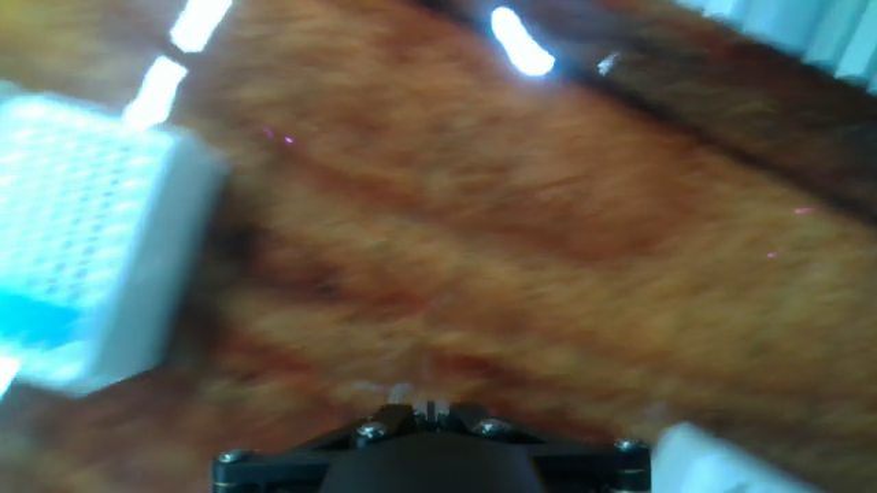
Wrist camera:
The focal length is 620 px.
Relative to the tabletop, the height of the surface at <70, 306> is 0.058 m.
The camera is 0.335 m above the tabletop.
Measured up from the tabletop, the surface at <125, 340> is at 0.033 m.
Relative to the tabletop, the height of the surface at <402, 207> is 0.000 m.
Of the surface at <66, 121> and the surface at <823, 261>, the surface at <823, 261> is lower.
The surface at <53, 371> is 0.059 m above the tabletop.
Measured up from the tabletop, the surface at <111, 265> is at 0.058 m.
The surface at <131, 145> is 0.056 m above the tabletop.
